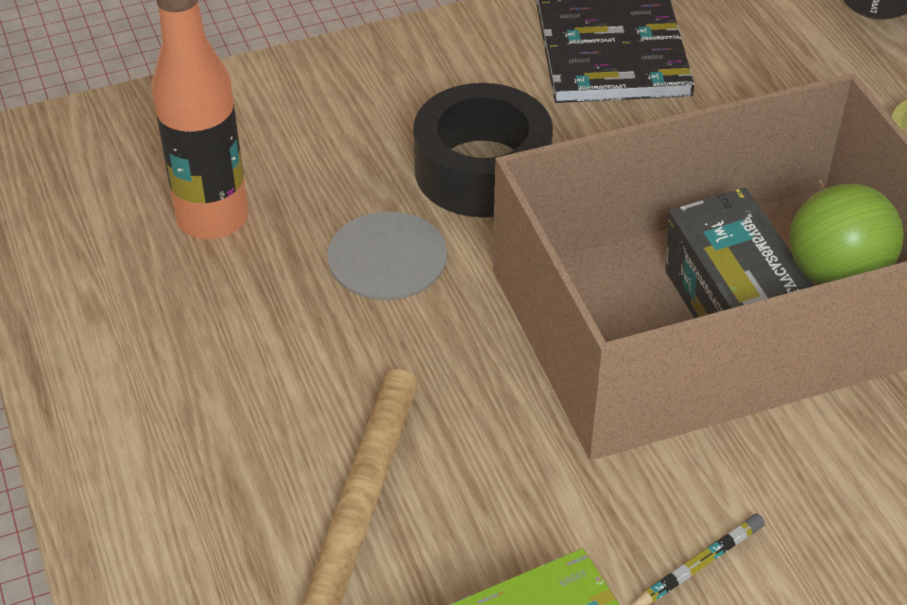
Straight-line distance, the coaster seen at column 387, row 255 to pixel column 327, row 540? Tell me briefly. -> Just about 0.9 feet.
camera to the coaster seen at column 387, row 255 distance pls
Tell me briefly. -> Approximately 4.0 feet.
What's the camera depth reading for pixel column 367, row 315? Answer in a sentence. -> It's about 3.9 feet away.
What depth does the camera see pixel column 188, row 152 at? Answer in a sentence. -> It's roughly 3.9 feet from the lens.
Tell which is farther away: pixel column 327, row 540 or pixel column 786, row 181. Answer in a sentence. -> Pixel column 786, row 181 is further away.
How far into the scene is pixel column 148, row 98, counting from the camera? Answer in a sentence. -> The depth is 4.5 feet.
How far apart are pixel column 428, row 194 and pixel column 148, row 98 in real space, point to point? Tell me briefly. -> Straight line: 0.9 feet.
